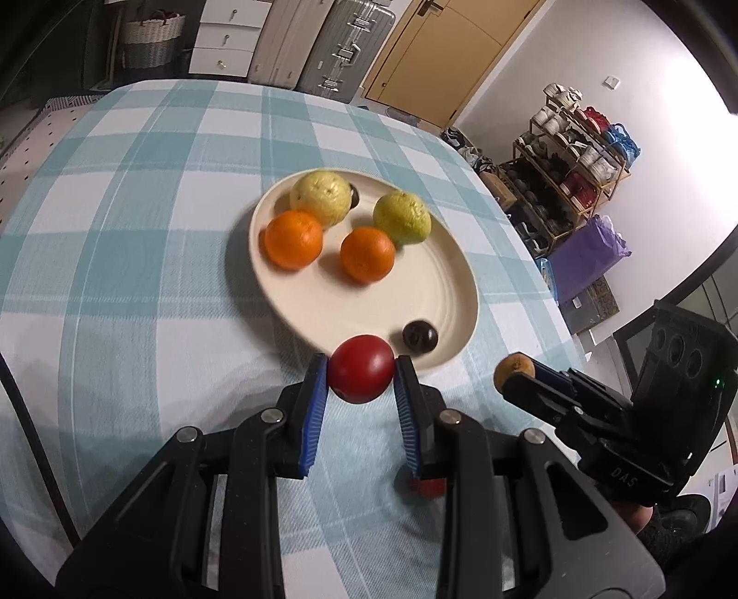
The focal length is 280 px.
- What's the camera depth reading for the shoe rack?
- 1347 mm
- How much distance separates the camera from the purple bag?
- 1231 mm
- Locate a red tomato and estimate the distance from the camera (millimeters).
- (361, 367), 120 mm
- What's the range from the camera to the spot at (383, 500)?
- 151 mm
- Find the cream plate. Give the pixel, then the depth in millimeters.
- (369, 304), 233 mm
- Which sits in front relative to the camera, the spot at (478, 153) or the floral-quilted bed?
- not in this picture
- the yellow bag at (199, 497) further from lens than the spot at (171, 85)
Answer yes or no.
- not visible
